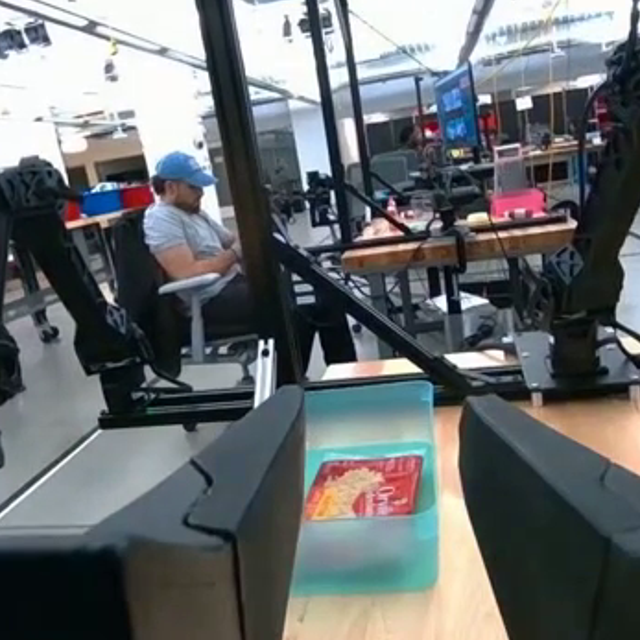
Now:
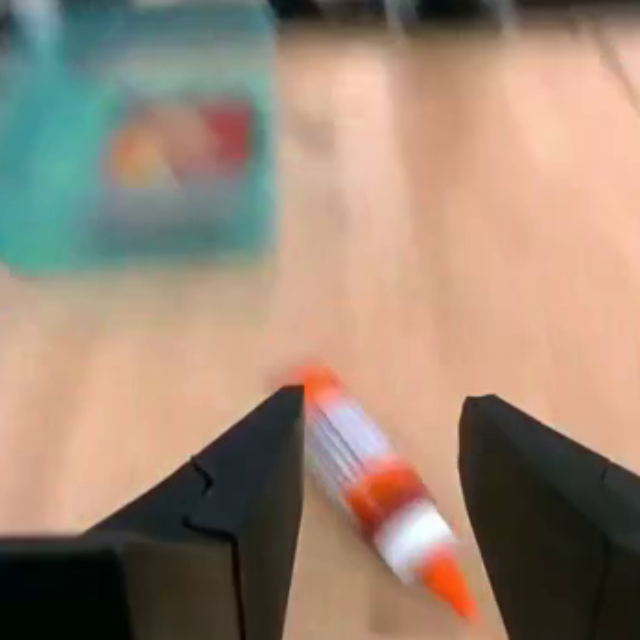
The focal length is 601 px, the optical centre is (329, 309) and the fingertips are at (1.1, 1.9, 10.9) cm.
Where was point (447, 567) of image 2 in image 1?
out of view
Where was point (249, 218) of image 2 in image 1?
[418, 558]
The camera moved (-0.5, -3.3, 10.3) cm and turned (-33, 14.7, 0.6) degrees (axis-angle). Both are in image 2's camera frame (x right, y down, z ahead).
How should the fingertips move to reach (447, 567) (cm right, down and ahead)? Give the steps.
Match in image 1: out of view, so can't triangulate
Depth by eye ≈ 22.4 cm
Right of the camera = (x − centre x) × depth / focal length = (447 − 329) × 22.4 / 601 = 4.4 cm
Down from the camera = (y − centre y) × depth / focal length = (567 − 309) × 22.4 / 601 = 9.6 cm
From the fingertips = (right, down, depth) − fingertips = (4.4, 9.6, 22.4) − (1.1, 1.9, 10.9) = (3.3, 7.7, 11.5) cm
Would the fingertips close on that exact spot? no
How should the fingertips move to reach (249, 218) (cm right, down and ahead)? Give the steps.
Match in image 1: (418, 558)
Lens distortion: small
With the camera's turn undone = (418, 558) rotated by (33, -14.7, -0.6) degrees = (259, 195)
Shift in y = 195 − 218 = -23 px
Pixels from centre = 195 − 309 = -114 px
Depth = (focal length × move down − pixels from centre × move ahead) / shift = (601 × (-3.3) − (-114) × 10.3) / (-23) = (-1983.3 − (-1174.2)) / (-23) = -809.1 / (-23) = 35.2 cm
Right of the camera = (x − centre x) × depth / focal length = (249 − 329) × 35.2 / 601 = -4.7 cm
Down from the camera = (y − centre y) × depth / focal length = (218 − 309) × 35.2 / 601 = -5.3 cm
From the fingertips = (right, down, depth) − fingertips = (-4.7, -5.3, 35.2) − (1.1, 1.9, 10.9) = (-5.8, -7.2, 24.3) cm
Would the fingertips close on that exact spot? no
